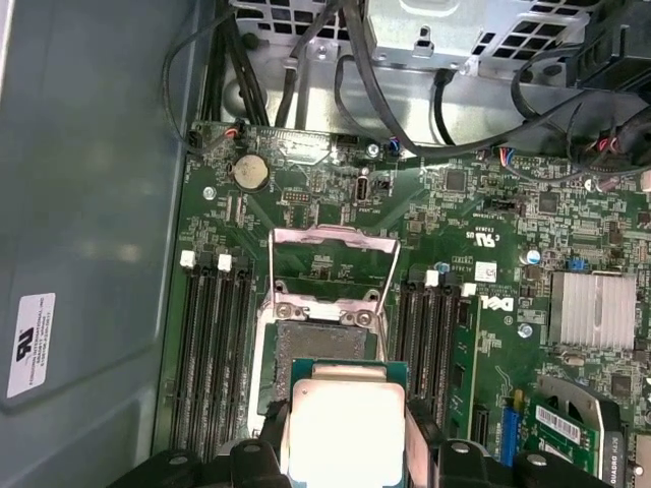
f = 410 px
Check: the green motherboard @ (x=478, y=214) nearer than 20 centimetres to camera? Yes or no?
Answer: No.
From where this photo was taken, how far away is the spot at pixel (x=476, y=142), in cm?
Answer: Approx. 23.8 centimetres.
Where along the depth axis is the cpu @ (x=341, y=432), counting from the camera, in cm?
Answer: Approx. 14.8 centimetres.
